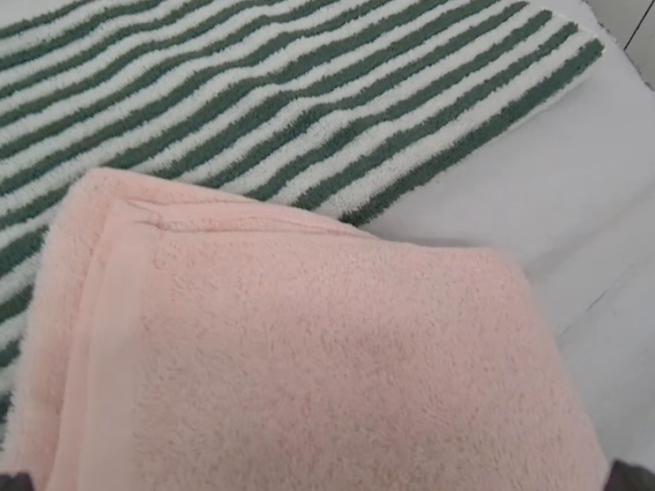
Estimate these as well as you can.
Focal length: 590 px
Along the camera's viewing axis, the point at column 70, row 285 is 19.6 centimetres out.
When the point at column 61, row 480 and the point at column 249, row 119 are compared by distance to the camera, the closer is the point at column 61, row 480.
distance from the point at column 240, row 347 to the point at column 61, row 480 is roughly 5.8 centimetres
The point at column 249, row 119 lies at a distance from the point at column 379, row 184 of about 6.7 centimetres.
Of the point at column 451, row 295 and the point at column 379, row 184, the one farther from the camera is the point at column 379, row 184.
